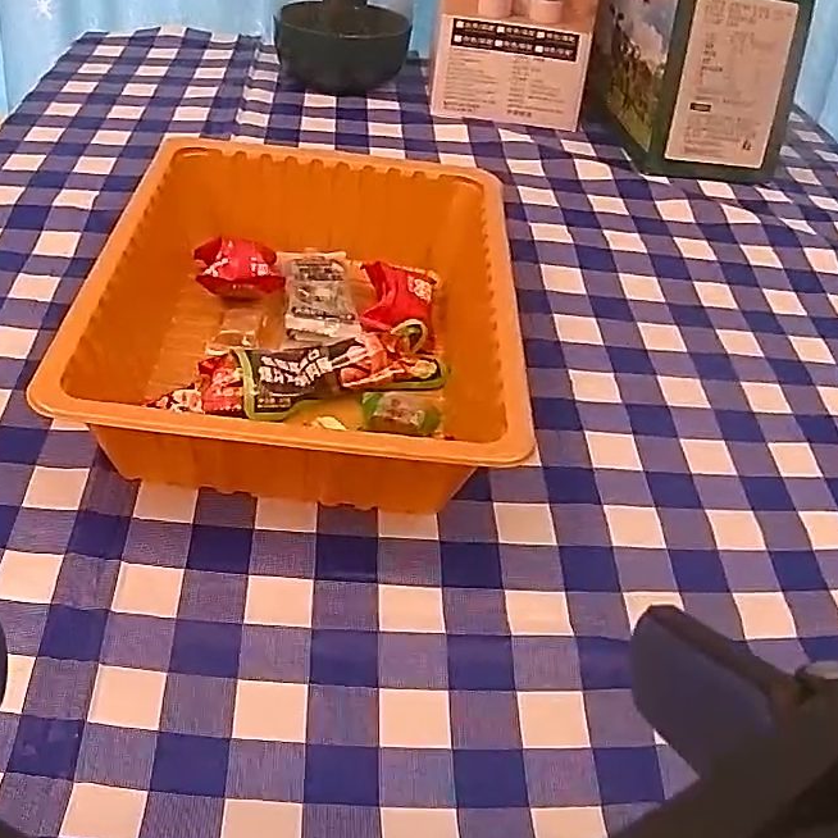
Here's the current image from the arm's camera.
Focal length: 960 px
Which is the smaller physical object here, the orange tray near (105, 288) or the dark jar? dark jar
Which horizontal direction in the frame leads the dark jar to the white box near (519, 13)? right
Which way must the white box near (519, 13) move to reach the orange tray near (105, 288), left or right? left
